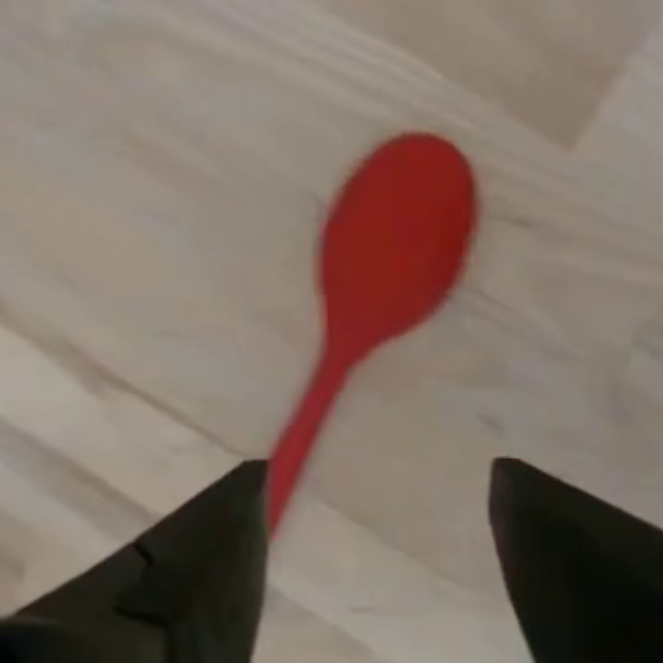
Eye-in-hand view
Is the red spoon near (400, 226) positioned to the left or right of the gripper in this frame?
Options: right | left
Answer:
right
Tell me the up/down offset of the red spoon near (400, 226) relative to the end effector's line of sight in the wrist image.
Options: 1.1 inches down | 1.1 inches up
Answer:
1.1 inches up
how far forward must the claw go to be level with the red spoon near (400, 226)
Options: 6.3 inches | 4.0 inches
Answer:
4.0 inches
